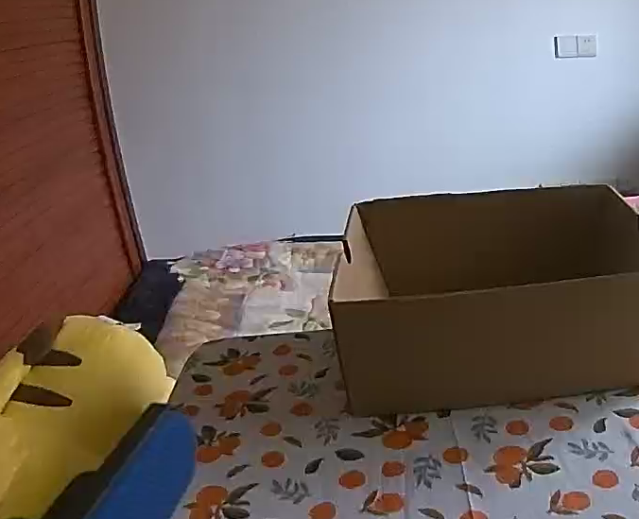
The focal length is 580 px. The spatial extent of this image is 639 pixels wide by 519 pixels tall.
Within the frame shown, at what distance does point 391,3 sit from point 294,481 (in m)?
1.933

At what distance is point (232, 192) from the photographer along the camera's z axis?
7.713 ft

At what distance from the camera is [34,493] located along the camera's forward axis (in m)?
0.564

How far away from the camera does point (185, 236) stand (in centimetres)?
244.7

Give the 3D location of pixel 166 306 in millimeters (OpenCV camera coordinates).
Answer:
(-326, 99, 1201)

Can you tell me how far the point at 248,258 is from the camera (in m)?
1.484

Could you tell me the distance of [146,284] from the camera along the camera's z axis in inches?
50.79

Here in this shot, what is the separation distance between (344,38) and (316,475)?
190.1 centimetres

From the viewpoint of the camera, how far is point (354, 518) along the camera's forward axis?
15.78 inches

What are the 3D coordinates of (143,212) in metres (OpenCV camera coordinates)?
(-0.766, -0.196, 2.419)

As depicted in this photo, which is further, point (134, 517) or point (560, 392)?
point (560, 392)

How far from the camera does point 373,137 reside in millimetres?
2210

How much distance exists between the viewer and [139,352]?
0.756 metres

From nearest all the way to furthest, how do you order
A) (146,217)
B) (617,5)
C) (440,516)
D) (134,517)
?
(134,517) < (440,516) < (617,5) < (146,217)

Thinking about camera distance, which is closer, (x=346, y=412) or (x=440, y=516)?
(x=440, y=516)

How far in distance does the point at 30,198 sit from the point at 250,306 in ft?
1.733

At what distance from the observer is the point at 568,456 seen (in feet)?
1.349

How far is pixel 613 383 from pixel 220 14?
6.627 ft

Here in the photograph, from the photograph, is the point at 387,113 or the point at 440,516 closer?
the point at 440,516

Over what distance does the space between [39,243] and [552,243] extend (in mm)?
853

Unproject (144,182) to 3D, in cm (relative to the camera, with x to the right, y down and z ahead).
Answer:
(-75.0, -31.3, 236.5)

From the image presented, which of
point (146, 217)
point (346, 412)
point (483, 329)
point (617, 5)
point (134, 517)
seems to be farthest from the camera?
point (146, 217)

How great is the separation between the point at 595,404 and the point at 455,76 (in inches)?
72.56
